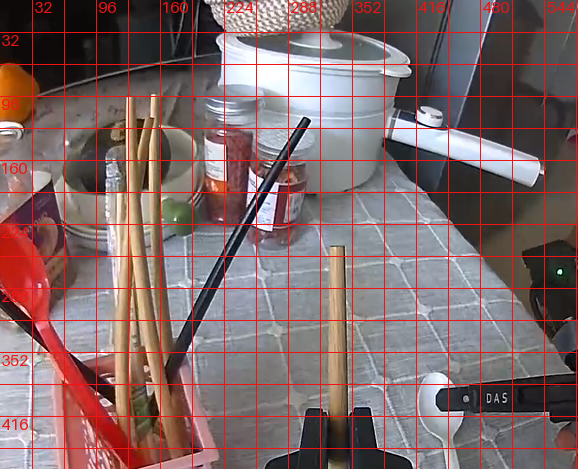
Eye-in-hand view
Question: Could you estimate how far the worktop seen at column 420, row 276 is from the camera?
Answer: 43.4 centimetres

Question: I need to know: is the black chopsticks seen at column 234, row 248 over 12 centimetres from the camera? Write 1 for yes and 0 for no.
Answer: 1

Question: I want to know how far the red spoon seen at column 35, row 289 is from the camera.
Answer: 17.6 centimetres

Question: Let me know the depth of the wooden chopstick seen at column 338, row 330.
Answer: 13.5 centimetres

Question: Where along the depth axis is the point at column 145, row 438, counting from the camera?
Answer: 20.1 centimetres

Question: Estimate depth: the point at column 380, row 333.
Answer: 36.7 centimetres

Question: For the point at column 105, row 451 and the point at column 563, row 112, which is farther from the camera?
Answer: The point at column 563, row 112

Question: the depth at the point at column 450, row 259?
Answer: 46.1 centimetres

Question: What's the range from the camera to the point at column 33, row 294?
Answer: 17.6 centimetres

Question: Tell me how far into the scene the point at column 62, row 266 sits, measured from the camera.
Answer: 36.6 centimetres

